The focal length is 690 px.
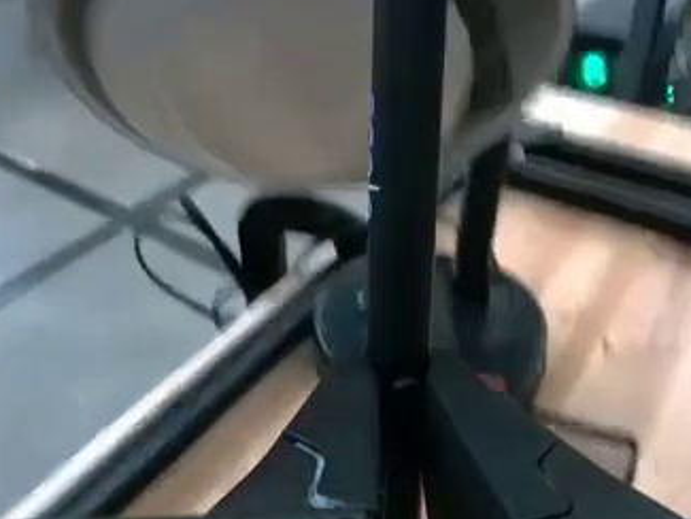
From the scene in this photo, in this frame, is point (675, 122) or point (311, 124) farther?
point (675, 122)

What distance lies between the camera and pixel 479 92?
19.1cm

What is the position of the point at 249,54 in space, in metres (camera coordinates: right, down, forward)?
(-0.022, -0.048, 0.161)

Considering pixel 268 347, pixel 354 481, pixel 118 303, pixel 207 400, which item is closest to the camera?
pixel 354 481

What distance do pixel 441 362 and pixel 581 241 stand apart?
0.398 m

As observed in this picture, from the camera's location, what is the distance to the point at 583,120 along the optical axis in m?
0.597

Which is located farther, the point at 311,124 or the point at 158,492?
the point at 158,492

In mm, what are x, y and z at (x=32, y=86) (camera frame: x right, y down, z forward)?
(-1335, -740, 2961)

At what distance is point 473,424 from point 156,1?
0.394ft

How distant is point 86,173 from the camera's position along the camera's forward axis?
2.362m

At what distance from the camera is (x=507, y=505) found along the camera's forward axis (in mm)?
62

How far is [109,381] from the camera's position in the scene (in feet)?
5.193

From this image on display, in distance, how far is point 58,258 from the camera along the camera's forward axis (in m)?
1.968

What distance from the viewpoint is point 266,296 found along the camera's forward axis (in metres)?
0.416

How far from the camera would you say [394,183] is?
0.090m

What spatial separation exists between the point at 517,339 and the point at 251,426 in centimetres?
14.4

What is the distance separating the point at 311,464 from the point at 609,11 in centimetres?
208.7

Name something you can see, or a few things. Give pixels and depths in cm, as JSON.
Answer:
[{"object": "black pen", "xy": [398, 137], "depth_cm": 8.9}]
